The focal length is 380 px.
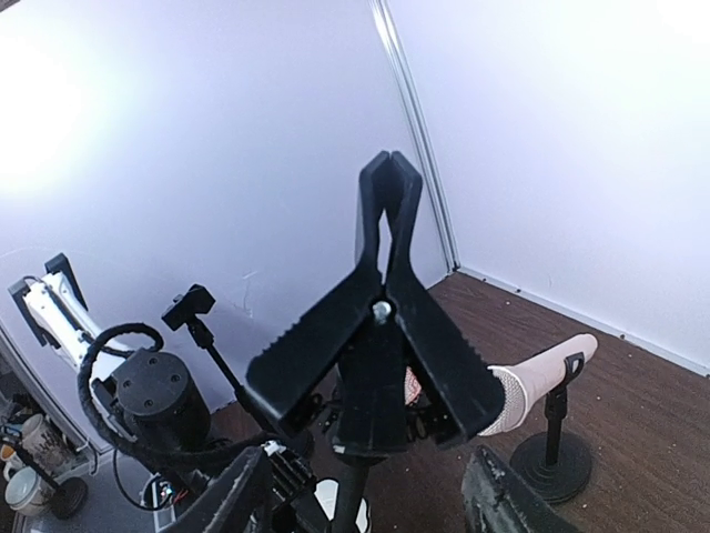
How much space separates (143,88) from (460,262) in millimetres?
832

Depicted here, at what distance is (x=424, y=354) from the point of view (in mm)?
74

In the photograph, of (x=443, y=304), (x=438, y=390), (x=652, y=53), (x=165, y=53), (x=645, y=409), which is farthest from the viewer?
(x=443, y=304)

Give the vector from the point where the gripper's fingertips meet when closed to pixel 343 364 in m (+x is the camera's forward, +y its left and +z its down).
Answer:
(-0.018, 0.005, -0.034)

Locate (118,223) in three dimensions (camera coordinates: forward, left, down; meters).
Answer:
(0.596, 0.449, -0.074)

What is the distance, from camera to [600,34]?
15.07 inches

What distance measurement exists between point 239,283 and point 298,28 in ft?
1.78

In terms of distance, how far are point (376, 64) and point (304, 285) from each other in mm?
519

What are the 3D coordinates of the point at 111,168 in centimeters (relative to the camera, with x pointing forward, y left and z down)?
(56.5, 45.1, -17.3)

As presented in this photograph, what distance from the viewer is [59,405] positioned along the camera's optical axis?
0.59m

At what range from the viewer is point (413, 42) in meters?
0.72

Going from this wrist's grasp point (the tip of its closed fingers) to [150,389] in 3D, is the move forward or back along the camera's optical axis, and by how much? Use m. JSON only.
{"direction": "forward", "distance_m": 0.132}

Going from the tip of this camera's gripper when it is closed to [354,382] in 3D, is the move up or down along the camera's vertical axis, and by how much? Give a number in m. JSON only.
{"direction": "up", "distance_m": 0.031}

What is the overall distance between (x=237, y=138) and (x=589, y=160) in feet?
2.05

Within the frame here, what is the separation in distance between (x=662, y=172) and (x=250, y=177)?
0.71 metres

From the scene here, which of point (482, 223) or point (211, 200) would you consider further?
point (482, 223)

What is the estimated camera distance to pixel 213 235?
27.29 inches

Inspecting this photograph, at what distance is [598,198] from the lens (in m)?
0.52

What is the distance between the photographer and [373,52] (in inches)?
29.47

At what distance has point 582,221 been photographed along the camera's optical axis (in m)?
0.57

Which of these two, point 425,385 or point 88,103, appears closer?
point 425,385

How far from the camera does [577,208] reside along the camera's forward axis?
1.864 ft

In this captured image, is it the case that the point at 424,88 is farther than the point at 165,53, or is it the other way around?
the point at 424,88

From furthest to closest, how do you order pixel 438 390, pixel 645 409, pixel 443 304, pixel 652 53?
pixel 443 304, pixel 645 409, pixel 652 53, pixel 438 390

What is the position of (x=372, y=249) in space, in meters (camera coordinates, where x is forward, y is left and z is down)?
(0.086, -0.003, -0.003)

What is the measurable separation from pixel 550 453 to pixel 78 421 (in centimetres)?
89.7

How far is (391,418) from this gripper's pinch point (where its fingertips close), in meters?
0.04
